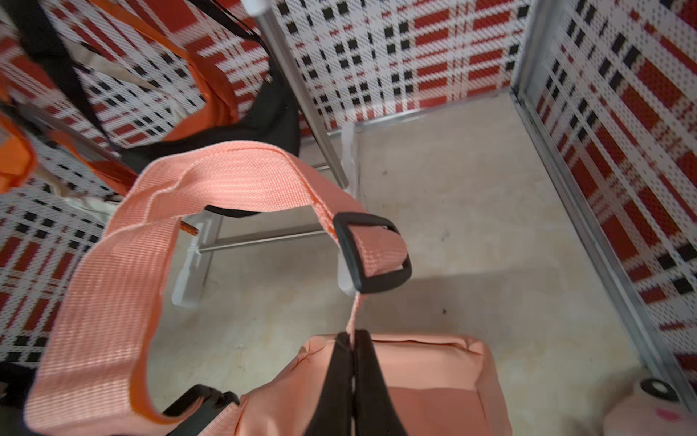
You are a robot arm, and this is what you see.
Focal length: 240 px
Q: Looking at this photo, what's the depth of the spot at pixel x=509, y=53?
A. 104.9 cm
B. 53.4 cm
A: B. 53.4 cm
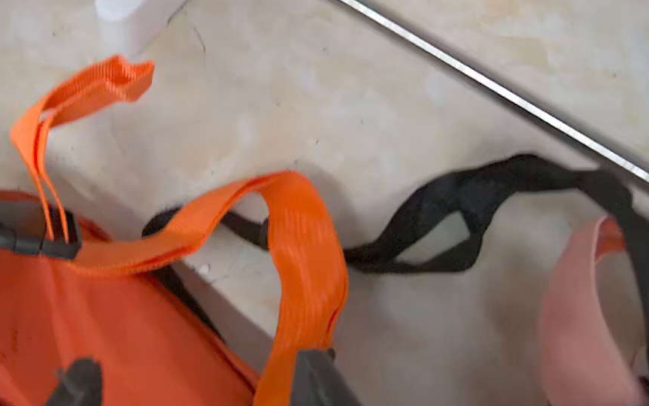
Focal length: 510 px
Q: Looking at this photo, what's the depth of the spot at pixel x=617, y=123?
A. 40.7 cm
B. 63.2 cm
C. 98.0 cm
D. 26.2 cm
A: A. 40.7 cm
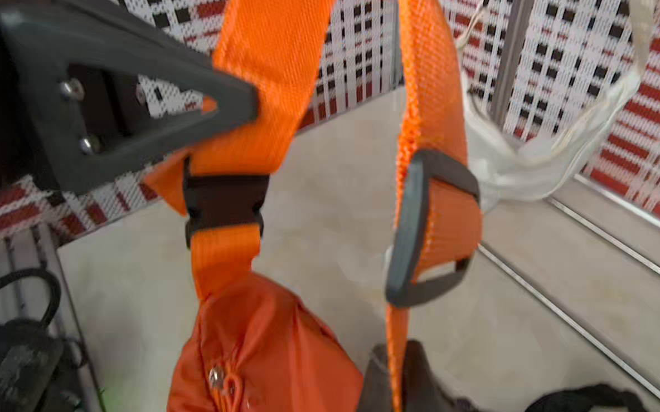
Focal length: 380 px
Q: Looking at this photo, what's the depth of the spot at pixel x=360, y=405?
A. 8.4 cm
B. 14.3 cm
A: A. 8.4 cm
